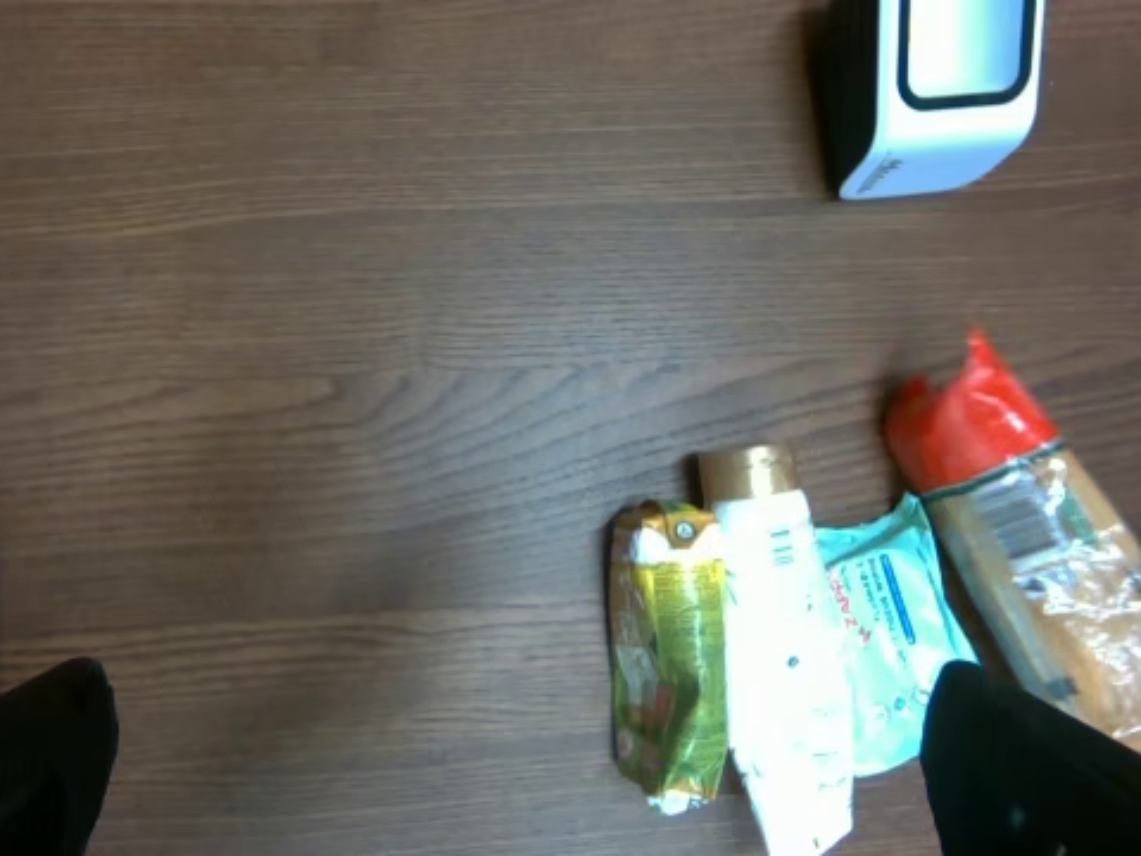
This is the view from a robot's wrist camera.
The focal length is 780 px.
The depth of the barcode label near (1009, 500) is 15.3 in.
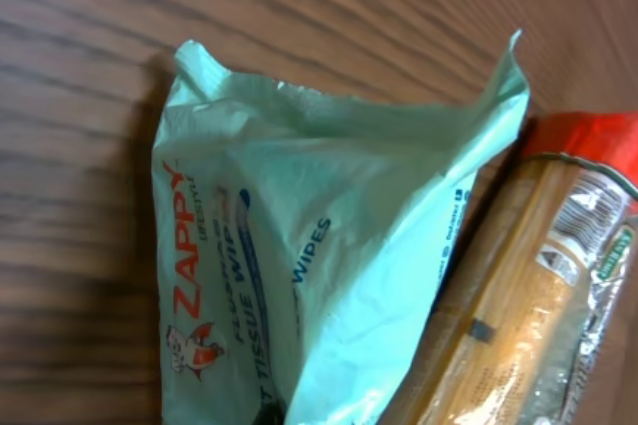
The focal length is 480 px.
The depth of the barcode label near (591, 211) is 8.8 in.
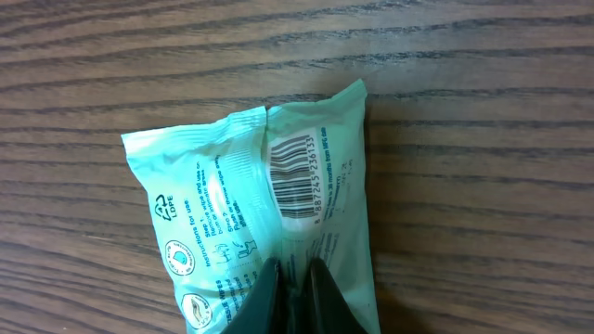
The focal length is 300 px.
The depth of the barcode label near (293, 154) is 3.2 in.
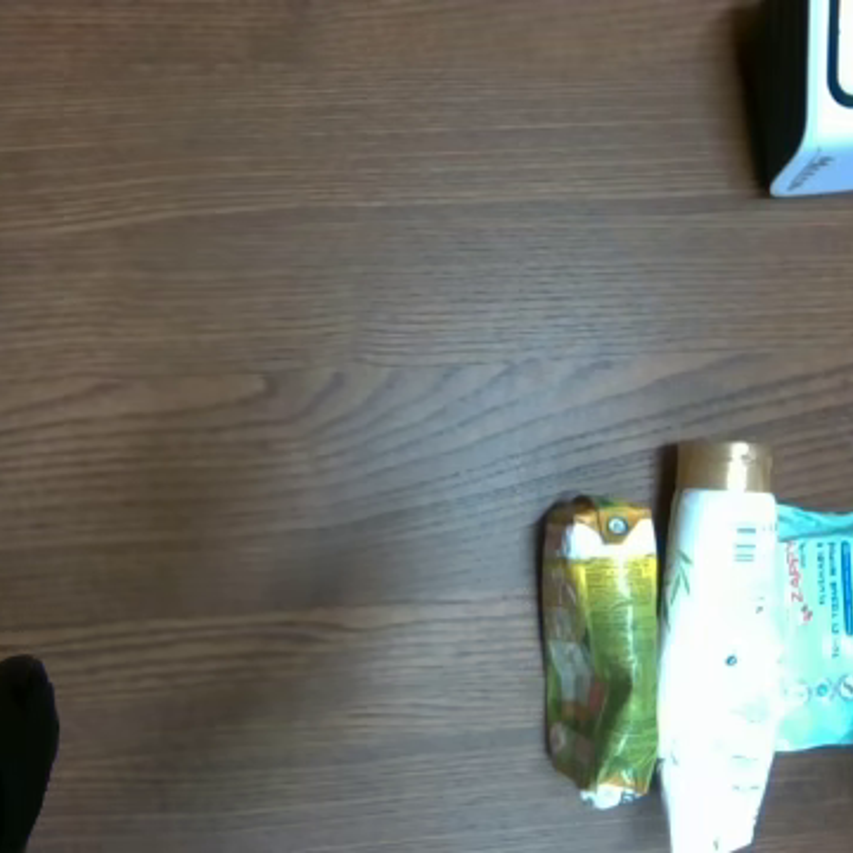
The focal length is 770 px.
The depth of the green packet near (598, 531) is 14.3 in.
